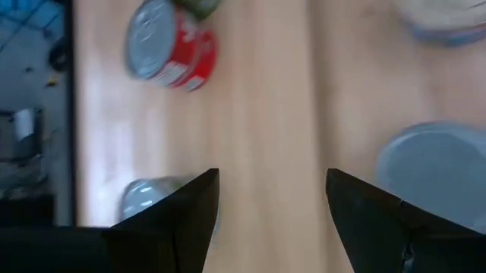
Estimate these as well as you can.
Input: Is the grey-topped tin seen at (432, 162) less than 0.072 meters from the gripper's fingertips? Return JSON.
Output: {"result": false}
